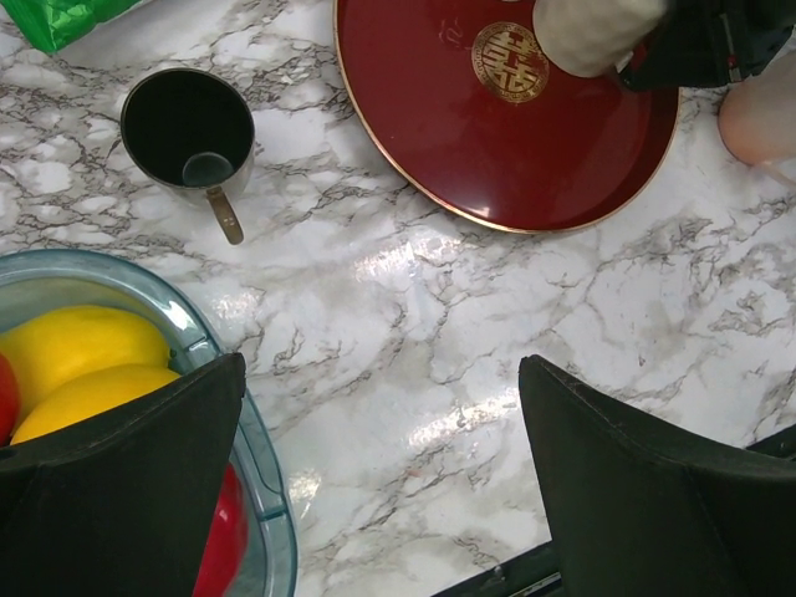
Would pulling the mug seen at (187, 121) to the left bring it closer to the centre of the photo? No.
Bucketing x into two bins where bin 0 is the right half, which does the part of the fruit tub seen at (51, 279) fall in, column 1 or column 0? Column 1.
